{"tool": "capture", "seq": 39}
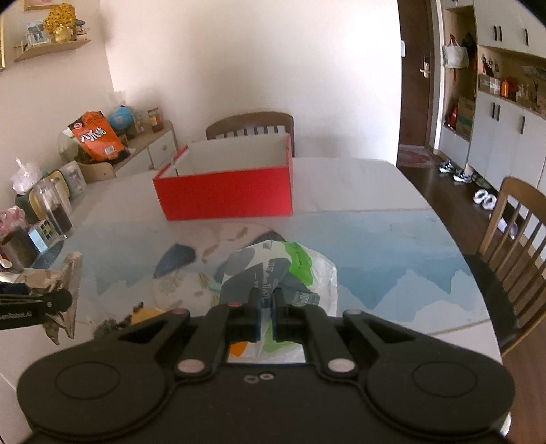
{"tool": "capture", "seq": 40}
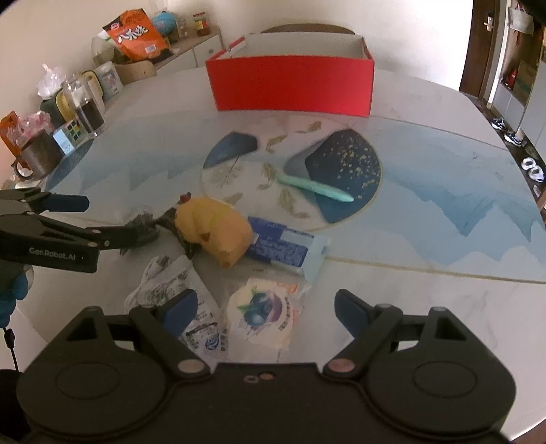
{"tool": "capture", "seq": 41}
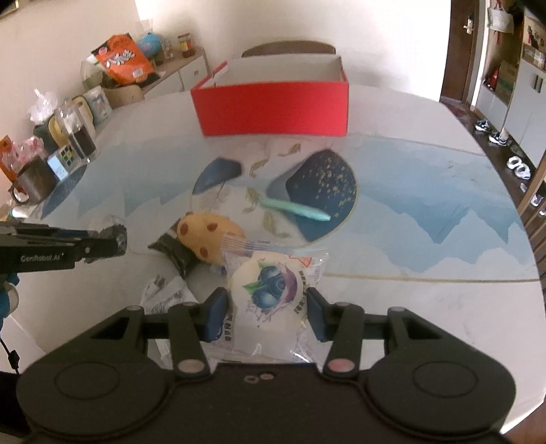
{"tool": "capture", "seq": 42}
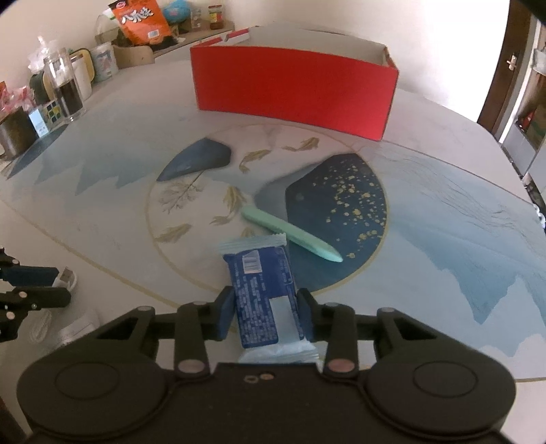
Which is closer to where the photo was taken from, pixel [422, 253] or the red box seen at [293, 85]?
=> pixel [422, 253]
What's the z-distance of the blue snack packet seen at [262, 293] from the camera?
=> approximately 142mm
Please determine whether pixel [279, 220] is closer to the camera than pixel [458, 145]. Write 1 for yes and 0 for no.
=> 1
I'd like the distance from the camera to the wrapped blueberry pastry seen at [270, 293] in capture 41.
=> approximately 131mm
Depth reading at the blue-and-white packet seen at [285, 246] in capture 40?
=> approximately 234mm
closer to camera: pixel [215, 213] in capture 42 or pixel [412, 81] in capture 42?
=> pixel [215, 213] in capture 42
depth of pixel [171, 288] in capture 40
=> approximately 224mm
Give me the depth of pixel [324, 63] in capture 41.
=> approximately 476mm
